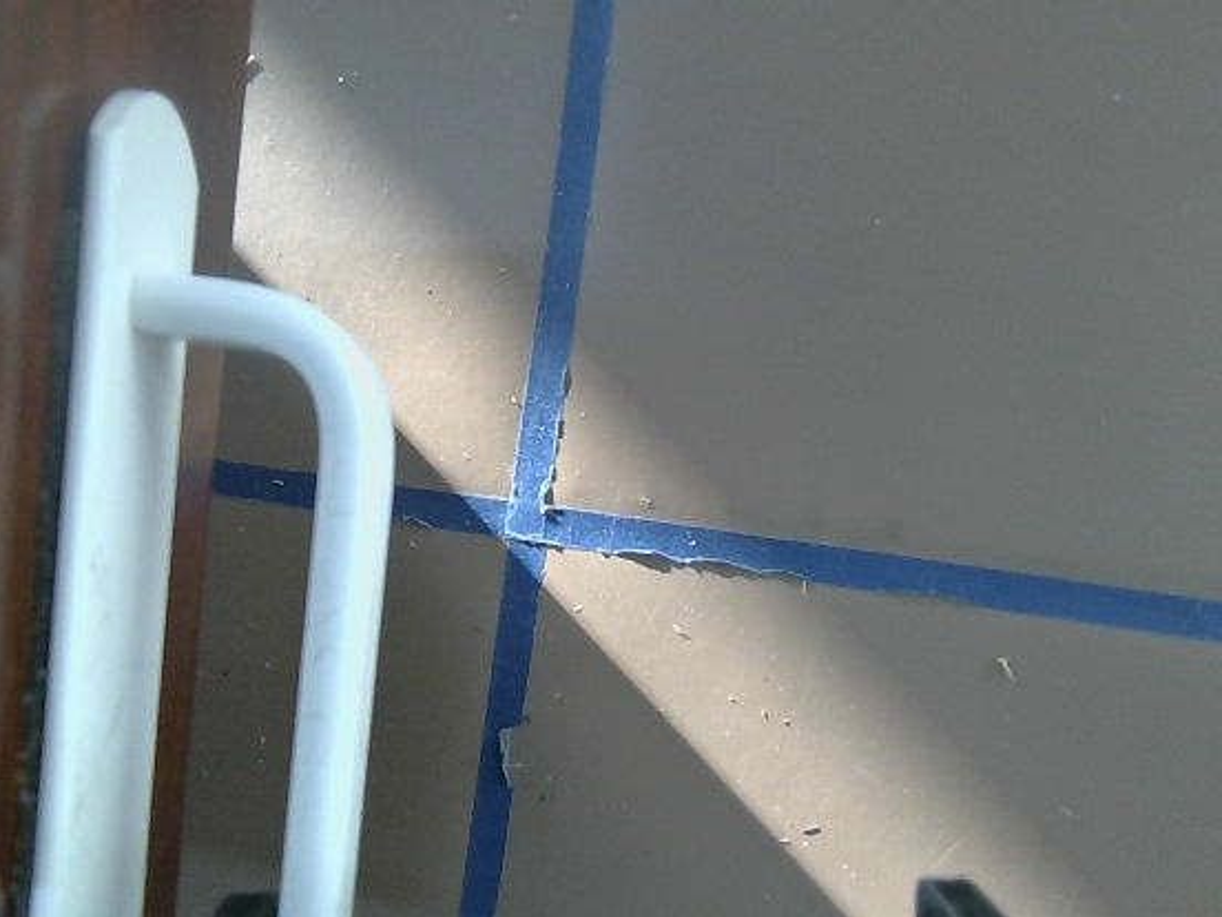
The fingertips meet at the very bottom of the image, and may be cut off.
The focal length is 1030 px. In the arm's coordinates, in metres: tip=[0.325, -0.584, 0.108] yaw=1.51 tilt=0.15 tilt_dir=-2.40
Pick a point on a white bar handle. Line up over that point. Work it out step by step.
White bar handle: at (142, 304)
Going straight down, the gripper lands at: (615, 758)
Gap right in the picture: about -0.046 m
Gap up in the picture: about 0.085 m
Picture right, in the arm's axes = (cos(yaw), sin(yaw)) = (cos(1.51), sin(1.51)) = (0.061, 0.998)
Picture up, in the arm's axes = (-sin(yaw), cos(yaw)) = (-0.998, 0.061)
Move = gap right * picture right + gap up * picture up = -0.046 * (0.061, 0.998) + 0.085 * (-0.998, 0.061) = (-0.088, -0.041) m
Goal = tip + move = (0.325, -0.584) + (-0.088, -0.041) = (0.237, -0.625) m
Distance to move = sqrt((-0.088)^2 + (-0.041)^2) = 0.097 m
Lined up already (within 0.02 m)? 0.097 >= 0.02, so no
